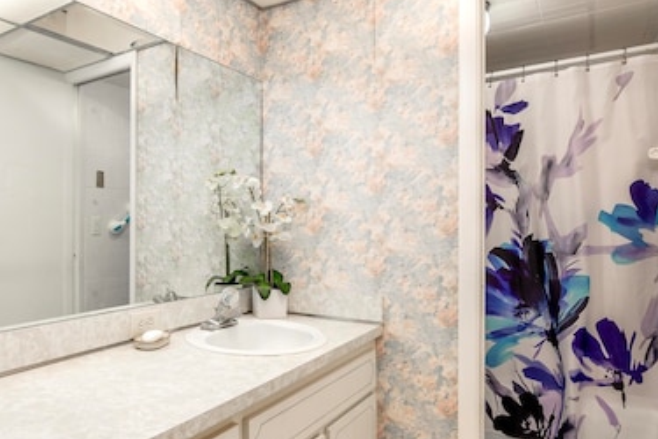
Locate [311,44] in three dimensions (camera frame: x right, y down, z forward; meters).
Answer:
(-0.10, -0.78, 2.13)

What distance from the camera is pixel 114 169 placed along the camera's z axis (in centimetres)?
145

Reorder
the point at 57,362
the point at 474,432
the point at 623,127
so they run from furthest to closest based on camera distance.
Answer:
the point at 623,127 → the point at 474,432 → the point at 57,362

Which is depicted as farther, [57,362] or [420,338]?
[420,338]

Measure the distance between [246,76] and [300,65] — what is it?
251 mm

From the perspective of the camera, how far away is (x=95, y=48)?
140 centimetres

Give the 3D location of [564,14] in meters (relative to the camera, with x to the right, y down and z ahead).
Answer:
(1.05, -0.95, 2.47)

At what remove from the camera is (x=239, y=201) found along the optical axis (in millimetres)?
2035

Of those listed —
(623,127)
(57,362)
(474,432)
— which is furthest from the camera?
(623,127)

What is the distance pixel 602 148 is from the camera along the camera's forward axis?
2.59 m

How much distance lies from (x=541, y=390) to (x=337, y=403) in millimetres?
1488

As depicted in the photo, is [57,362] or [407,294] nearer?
[57,362]

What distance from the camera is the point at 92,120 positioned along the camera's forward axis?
1385 mm

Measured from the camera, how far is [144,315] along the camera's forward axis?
5.08 feet

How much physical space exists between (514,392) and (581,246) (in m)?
0.82

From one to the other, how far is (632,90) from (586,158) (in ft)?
1.15

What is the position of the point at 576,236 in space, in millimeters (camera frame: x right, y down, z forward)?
(1183, 86, 2626)

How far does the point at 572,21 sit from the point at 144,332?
7.98 feet

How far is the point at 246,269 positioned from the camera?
6.76 feet

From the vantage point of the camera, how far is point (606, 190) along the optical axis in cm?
258

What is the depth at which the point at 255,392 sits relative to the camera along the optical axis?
44.5 inches

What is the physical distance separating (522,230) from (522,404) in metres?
0.91

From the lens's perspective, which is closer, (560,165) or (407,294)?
(407,294)
